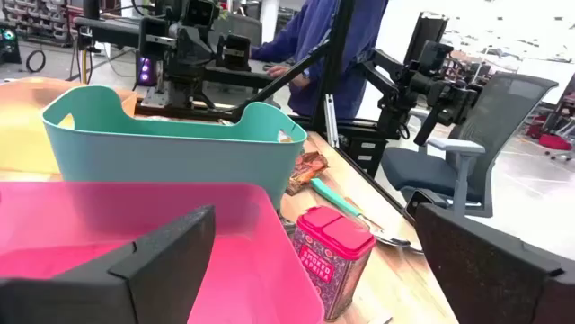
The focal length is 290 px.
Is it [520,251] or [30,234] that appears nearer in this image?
[520,251]

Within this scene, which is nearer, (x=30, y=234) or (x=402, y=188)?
(x=30, y=234)

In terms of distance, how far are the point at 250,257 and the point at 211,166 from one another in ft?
0.355

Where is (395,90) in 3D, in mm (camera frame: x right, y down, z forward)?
(306, -215, 840)

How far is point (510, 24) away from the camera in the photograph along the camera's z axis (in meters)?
3.647

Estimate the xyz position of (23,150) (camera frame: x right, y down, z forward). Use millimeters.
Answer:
(-391, -21, 424)

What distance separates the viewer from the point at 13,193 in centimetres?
25.3

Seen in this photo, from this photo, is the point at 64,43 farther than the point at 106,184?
Yes

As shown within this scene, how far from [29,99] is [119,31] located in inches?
23.65

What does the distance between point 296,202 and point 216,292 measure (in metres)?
0.204

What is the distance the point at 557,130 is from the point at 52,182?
16.479 feet

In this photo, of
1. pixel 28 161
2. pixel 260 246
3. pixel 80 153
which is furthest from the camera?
pixel 28 161

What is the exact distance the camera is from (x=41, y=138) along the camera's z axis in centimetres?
46.8

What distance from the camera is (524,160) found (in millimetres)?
3689

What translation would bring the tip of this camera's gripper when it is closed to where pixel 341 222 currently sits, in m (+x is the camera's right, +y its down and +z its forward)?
(0.038, 0.034, 0.160)

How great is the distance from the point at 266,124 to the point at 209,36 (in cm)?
19.0

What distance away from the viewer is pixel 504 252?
0.223 feet

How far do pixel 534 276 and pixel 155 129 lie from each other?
46.5 cm

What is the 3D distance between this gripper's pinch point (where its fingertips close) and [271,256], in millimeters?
190

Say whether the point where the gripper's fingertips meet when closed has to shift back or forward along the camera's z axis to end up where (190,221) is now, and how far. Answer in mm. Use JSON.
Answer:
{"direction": "back", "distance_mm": 21}

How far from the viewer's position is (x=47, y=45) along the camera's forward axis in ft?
15.321

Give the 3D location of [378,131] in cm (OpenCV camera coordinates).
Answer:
(26.7, -9.9, 87.6)

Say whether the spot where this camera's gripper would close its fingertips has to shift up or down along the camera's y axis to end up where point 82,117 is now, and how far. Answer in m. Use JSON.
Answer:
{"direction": "up", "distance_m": 0.079}

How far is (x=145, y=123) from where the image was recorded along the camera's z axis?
43.4cm

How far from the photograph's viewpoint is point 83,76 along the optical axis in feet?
3.781

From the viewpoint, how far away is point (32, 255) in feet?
0.868

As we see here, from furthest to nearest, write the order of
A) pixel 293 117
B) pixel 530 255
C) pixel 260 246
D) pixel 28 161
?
pixel 293 117
pixel 28 161
pixel 260 246
pixel 530 255
